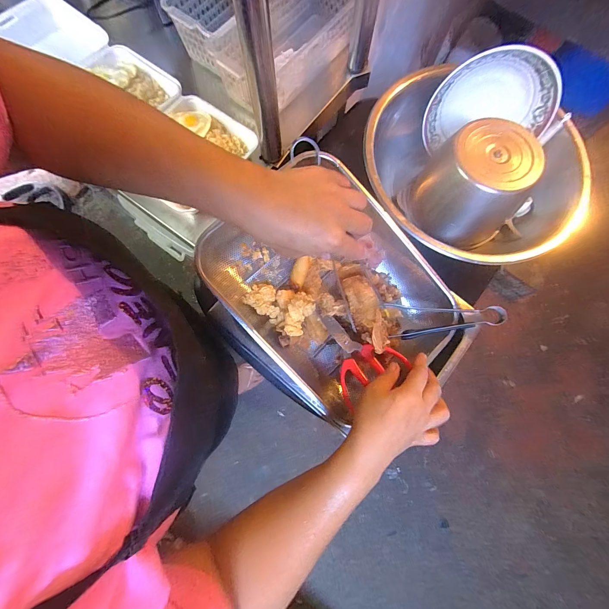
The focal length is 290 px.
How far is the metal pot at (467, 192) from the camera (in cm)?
49.5
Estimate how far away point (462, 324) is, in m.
0.403
